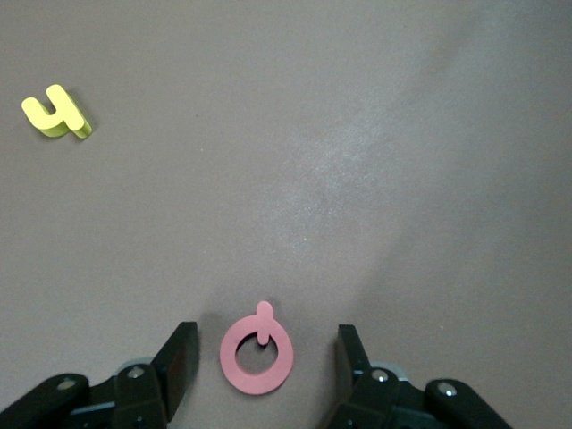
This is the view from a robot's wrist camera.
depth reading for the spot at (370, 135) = 0.191 m.
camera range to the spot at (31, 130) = 0.188 m.
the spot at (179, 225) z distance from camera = 0.174 m.
